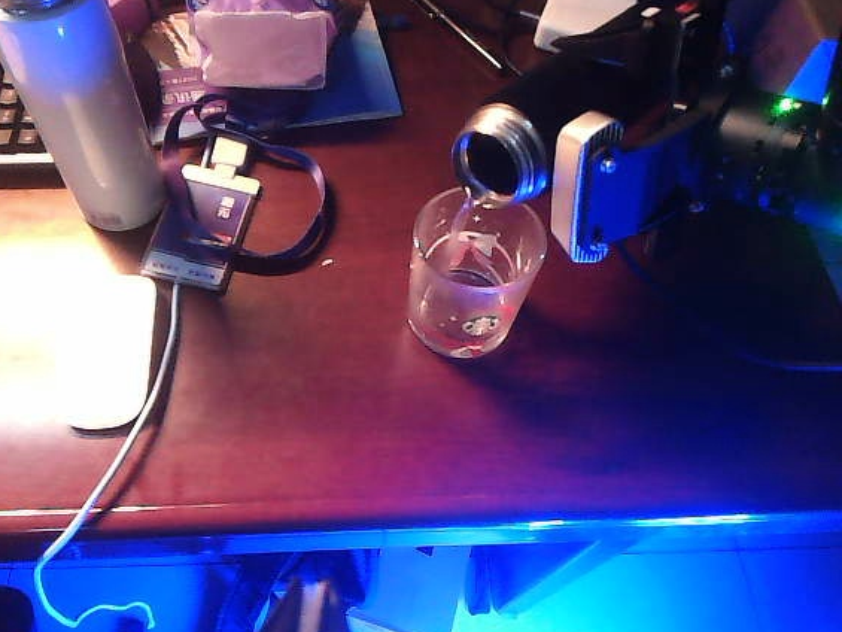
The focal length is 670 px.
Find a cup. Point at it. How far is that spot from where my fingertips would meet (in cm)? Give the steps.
Where the fingertips would meet: at (311, 592), depth: about 9.5 cm
Cup: at (476, 252), depth: about 44.8 cm
Forward = object depth - fingertip depth = 44.8 - 9.5 = 35.3 cm
Right of the fingertips: about 7.4 cm
Down from the fingertips: about -8.3 cm
Straight-line distance = sqrt(forward^2 + right^2 + down^2) = sqrt(35.3^2 + 7.4^2 + (-8.3)^2) = 37.0 cm
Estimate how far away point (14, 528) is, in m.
0.400
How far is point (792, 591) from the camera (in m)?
1.176
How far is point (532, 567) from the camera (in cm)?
90.6
